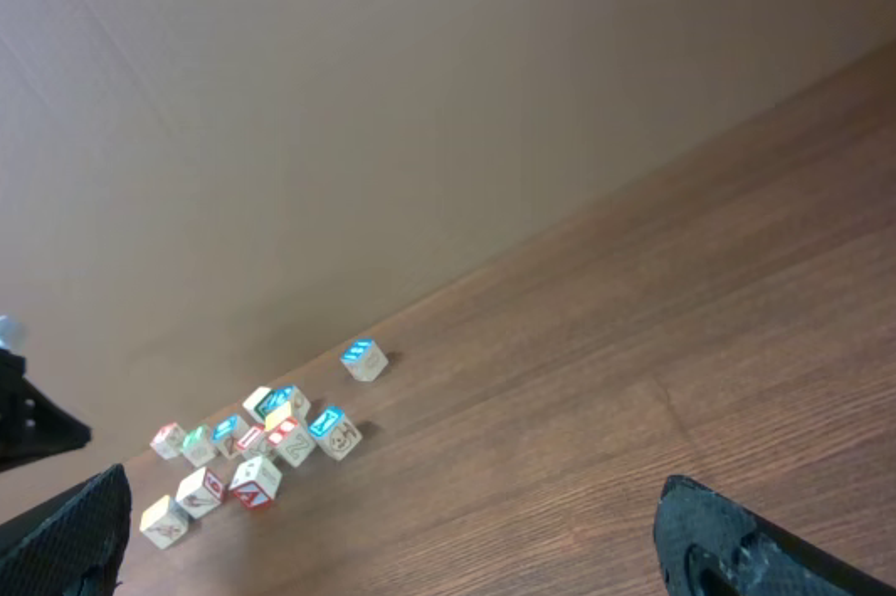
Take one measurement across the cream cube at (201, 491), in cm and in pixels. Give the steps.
Physical size ≈ 4.0 cm
Edge pixels: (182, 506), (217, 480)
Size in the image = √((217 − 182)² + (506 − 480)²) = 44 px
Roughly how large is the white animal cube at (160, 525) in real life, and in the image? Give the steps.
Physical size ≈ 3.9 cm
Edge pixels: (148, 538), (179, 507)
Size in the image = √((179 − 148)² + (538 − 507)²) = 44 px
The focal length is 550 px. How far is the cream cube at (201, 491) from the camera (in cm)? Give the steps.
Distance from the camera = focal length × physical size / size in the image = 550 × 4.0 / 44 = 50.0 cm
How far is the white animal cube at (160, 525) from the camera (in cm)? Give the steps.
Distance from the camera = focal length × physical size / size in the image = 550 × 3.9 / 44 = 48.8 cm
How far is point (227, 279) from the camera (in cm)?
64.3
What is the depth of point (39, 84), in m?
0.549
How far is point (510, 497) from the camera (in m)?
0.329
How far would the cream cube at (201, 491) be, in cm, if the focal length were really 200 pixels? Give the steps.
Distance from the camera = focal length × physical size / size in the image = 200 × 4.0 / 44 = 18.2 cm
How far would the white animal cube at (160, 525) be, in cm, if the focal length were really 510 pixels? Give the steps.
Distance from the camera = focal length × physical size / size in the image = 510 × 3.9 / 44 = 45.2 cm
